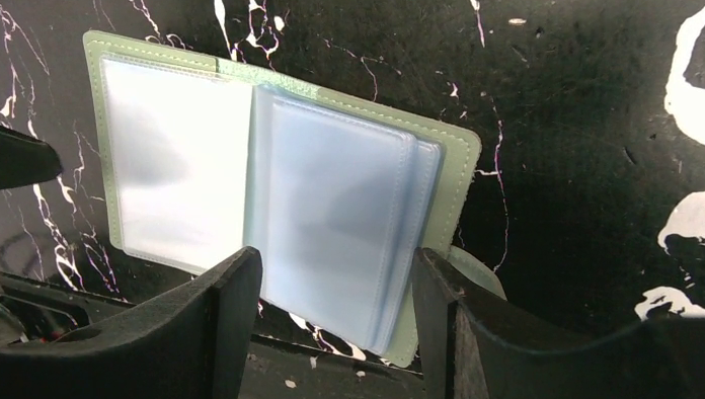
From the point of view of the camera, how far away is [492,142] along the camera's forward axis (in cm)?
13.4

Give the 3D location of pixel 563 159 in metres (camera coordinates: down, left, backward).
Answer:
(-0.012, -0.061, -0.126)

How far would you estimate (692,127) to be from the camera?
109mm

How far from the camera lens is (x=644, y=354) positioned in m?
0.037

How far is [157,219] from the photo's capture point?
0.200 meters

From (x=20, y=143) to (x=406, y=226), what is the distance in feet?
0.486

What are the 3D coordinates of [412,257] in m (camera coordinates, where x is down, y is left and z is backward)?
(0.019, -0.020, -0.146)

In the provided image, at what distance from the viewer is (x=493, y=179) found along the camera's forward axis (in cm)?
13.9

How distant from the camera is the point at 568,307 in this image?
0.142m

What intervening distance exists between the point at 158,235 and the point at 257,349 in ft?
0.277

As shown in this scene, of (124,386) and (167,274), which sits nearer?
(124,386)

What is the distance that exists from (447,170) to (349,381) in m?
0.127

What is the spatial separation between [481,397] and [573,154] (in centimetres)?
8.3

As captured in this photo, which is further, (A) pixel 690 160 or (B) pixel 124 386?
(A) pixel 690 160

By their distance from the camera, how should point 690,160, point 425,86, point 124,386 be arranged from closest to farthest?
point 124,386 < point 690,160 < point 425,86

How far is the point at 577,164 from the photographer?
0.410 feet

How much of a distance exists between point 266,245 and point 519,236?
0.100 metres

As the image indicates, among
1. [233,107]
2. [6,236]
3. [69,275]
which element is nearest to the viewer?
[233,107]

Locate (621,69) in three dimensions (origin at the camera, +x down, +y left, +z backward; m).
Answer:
(-0.033, -0.069, -0.112)

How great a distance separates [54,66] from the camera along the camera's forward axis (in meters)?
0.223

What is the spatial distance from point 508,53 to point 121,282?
0.261m

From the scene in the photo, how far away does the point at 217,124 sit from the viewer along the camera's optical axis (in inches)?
6.79
